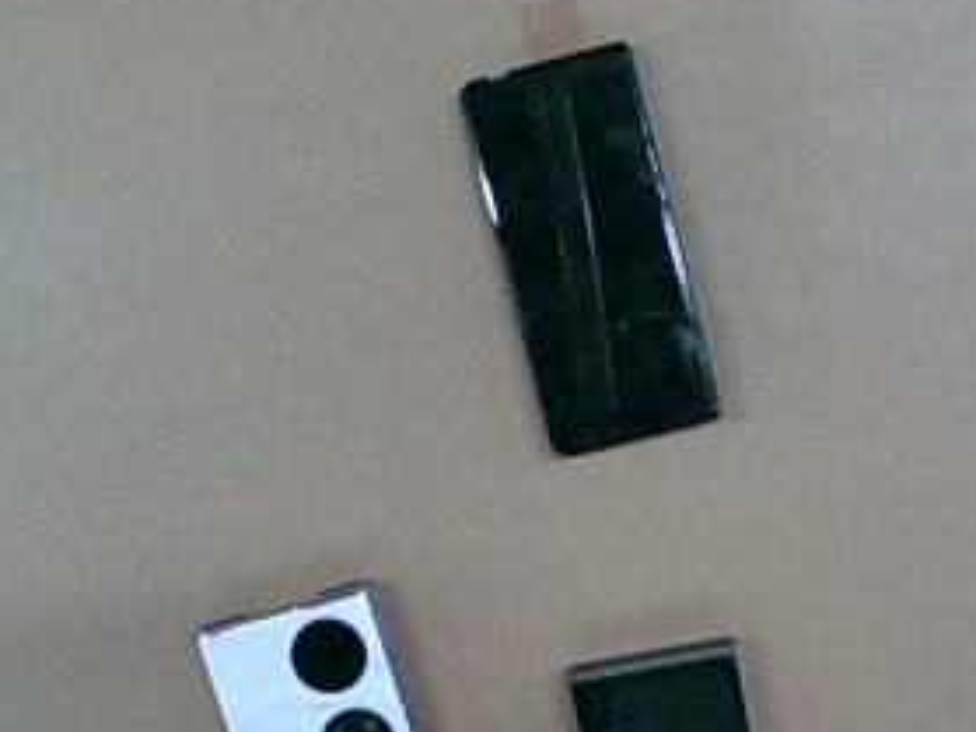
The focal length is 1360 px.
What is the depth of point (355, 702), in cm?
56.2
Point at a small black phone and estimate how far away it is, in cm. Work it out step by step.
Pixel: (564, 134)
Edge pixels: (542, 65), (640, 434)
Size in pixels = √((640 - 542)² + (434 - 65)²) = 382 px
Actual size ≈ 15.2 cm
Depth = focal length · actual size / size in pixels = 1360 · 15.2 / 382 = 54.1 cm
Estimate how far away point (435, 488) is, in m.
0.567
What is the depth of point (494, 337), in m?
0.559
